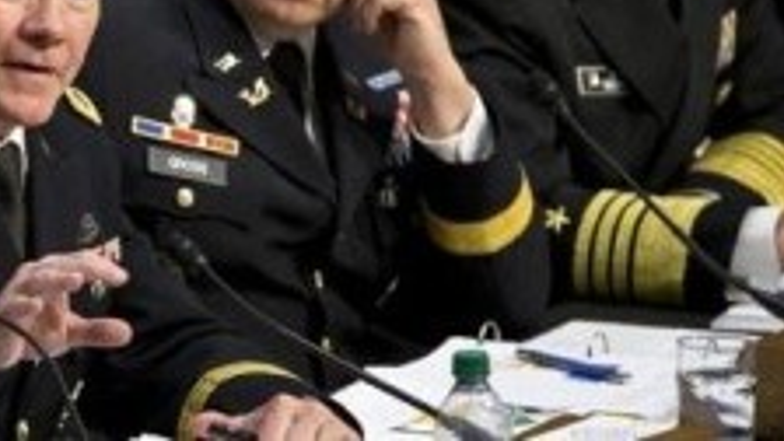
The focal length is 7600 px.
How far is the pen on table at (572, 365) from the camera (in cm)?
815.5
